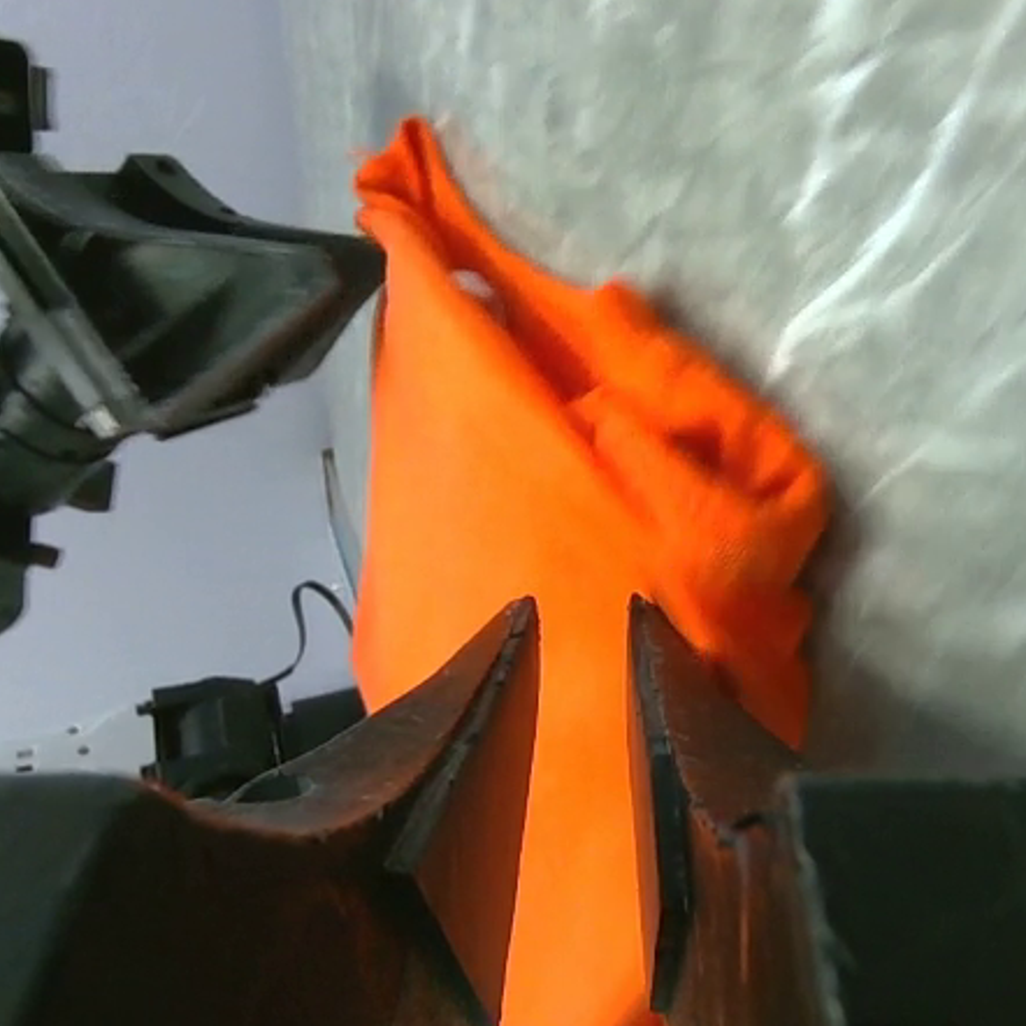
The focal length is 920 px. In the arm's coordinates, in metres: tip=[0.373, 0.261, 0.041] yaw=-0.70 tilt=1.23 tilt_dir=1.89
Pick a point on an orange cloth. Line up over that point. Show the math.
Orange cloth: at (572, 460)
Where the gripper would land: (703, 598)
Offset right in the image ~ -0.022 m
Offset up in the image ~ 0.020 m
Image right, in the arm's axes = (cos(yaw), sin(yaw)) = (cos(-0.70), sin(-0.70)) = (0.765, -0.644)
Image up, in the arm's axes = (-sin(yaw), cos(yaw)) = (0.644, 0.765)
Move = offset right * image right + offset up * image up = -0.022 * (0.765, -0.644) + 0.020 * (0.644, 0.765) = (-0.004, 0.029) m
Target = tip + move = (0.373, 0.261) + (-0.004, 0.029) = (0.369, 0.290) m
Distance to move = sqrt((-0.004)**2 + 0.029**2) = 0.029 m
Lined up to begin with (within 0.02 m)? 0.029 >= 0.02, so no
